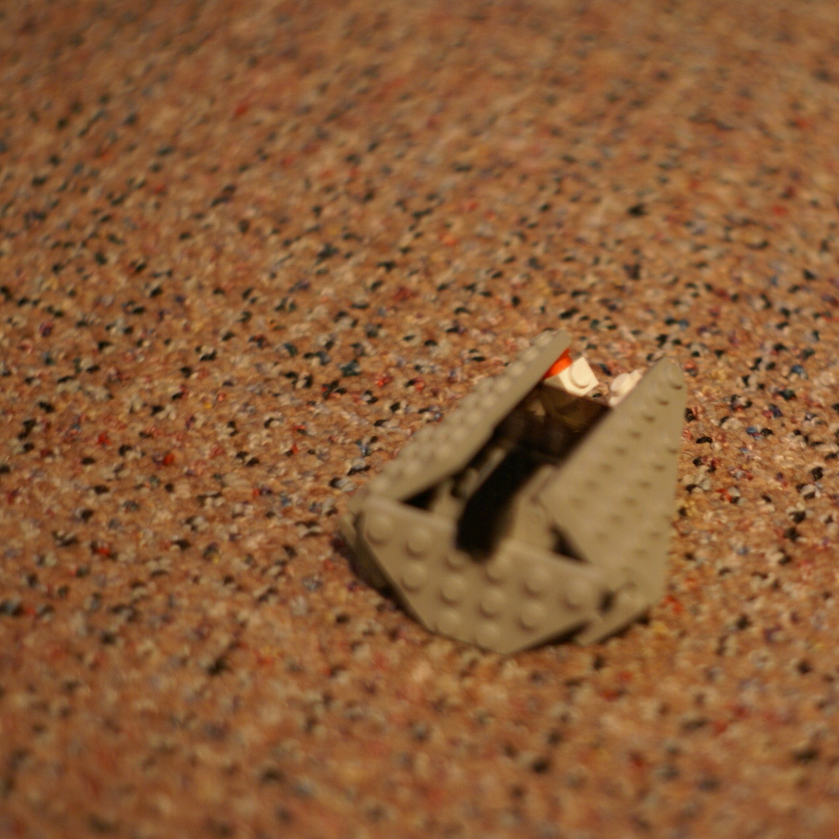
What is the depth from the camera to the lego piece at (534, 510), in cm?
52.4
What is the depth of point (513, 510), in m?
0.507
